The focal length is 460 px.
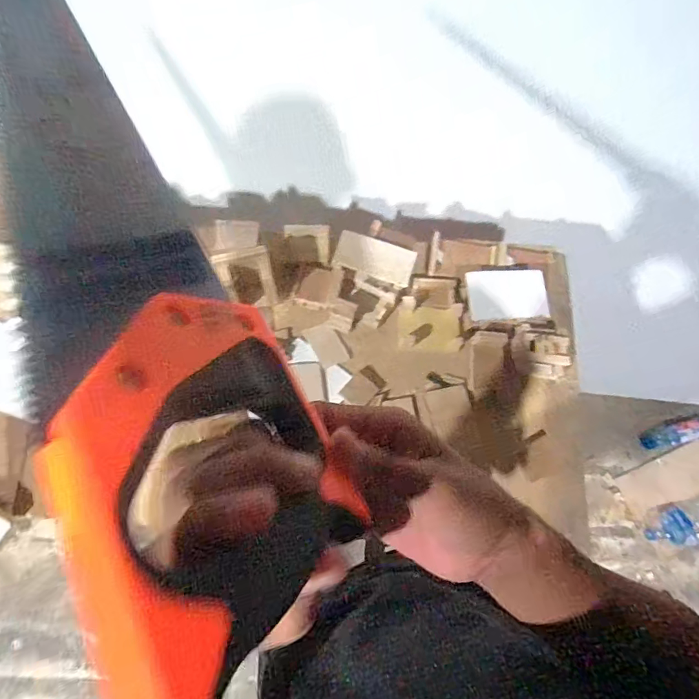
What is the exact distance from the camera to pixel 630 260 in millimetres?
1281

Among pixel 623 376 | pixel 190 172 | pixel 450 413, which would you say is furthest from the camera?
pixel 623 376

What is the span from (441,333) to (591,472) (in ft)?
3.178

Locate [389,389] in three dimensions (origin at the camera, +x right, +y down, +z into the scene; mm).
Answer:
(67, 68, 777)

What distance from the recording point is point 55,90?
221mm

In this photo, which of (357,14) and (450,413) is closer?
(450,413)

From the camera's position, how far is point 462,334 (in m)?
0.782

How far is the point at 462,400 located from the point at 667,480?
1.132 metres

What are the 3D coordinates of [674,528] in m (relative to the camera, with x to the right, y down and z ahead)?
(0.984, 0.541, 1.392)

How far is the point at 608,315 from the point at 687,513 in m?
0.641

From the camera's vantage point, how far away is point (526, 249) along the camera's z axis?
856 millimetres

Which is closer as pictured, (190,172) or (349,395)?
(349,395)

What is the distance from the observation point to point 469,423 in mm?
741

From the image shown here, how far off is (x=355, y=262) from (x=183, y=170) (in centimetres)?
61.2

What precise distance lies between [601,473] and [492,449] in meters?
0.926

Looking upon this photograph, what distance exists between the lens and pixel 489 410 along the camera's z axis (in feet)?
2.504

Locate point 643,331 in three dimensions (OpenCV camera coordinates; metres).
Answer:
(0.884, -0.055, 1.380)

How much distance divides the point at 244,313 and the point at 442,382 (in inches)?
23.58

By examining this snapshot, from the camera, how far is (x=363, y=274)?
79.3 cm

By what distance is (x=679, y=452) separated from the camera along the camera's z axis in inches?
58.01

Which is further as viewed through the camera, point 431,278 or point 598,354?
point 598,354

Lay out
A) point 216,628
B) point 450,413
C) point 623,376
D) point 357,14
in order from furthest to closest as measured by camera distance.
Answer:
point 623,376
point 357,14
point 450,413
point 216,628

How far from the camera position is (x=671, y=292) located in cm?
127.7
